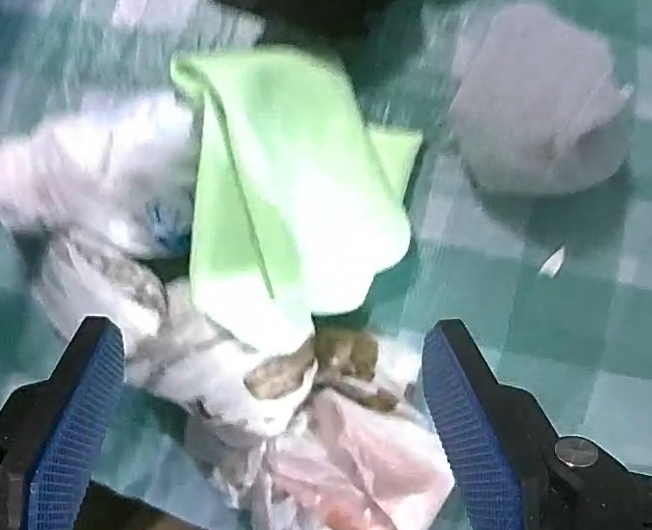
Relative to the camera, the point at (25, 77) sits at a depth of 0.23 meters.
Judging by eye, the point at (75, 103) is 0.23 meters from the camera.
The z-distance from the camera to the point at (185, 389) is 0.17 meters.
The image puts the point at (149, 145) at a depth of 0.18 meters.
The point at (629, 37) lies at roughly 0.20 meters from the camera.
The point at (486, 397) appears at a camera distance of 0.10 meters.
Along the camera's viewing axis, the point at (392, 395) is 0.18 meters out.
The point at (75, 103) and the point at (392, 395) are 0.17 meters apart.
